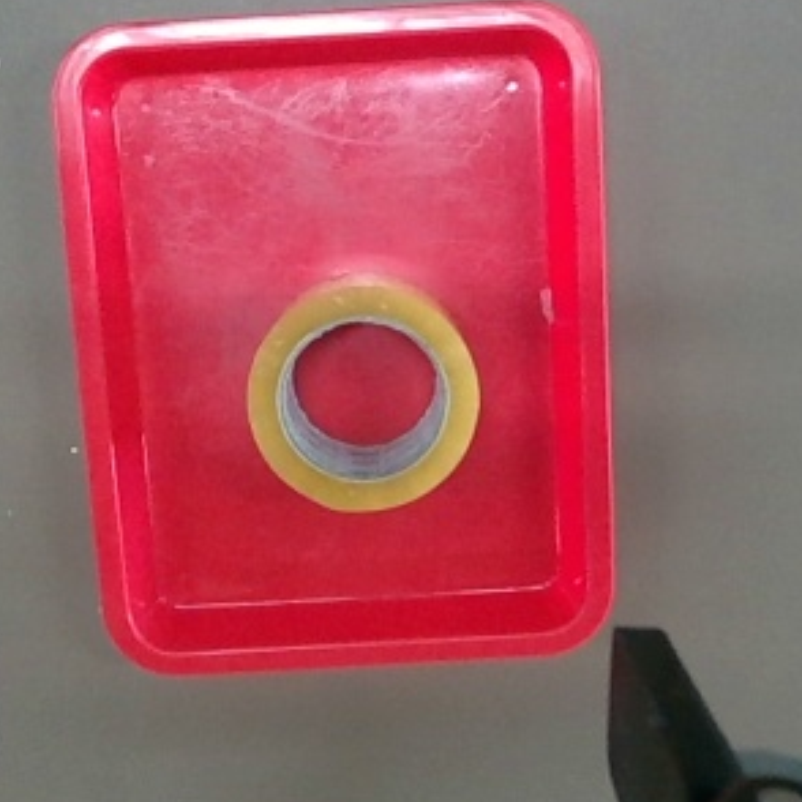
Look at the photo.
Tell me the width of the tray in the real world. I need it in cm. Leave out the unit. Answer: 26.5
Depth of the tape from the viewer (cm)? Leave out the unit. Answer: 56.0
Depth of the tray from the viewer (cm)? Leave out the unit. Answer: 53.2
